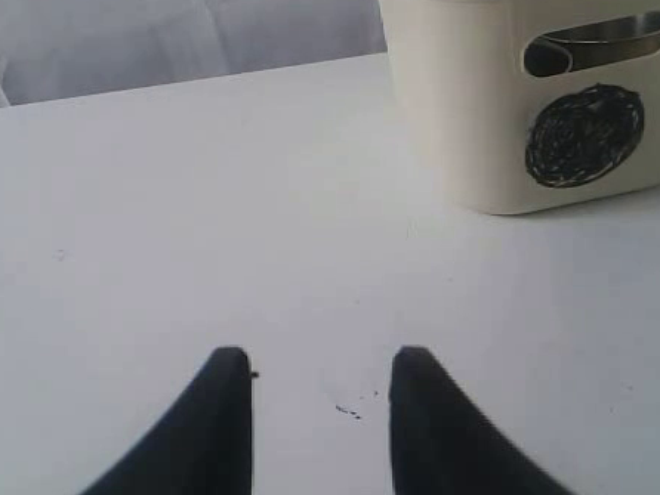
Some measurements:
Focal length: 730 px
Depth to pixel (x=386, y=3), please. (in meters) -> Around 0.467 meters.
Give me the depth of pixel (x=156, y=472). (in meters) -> It's roughly 0.081 meters from the lens.
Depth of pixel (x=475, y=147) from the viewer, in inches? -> Estimated at 16.4 inches.
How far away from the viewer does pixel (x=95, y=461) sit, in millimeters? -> Close to 340 millimeters.
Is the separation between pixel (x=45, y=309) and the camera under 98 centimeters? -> yes
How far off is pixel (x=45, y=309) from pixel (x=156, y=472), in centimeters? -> It comes to 39.3 centimeters.
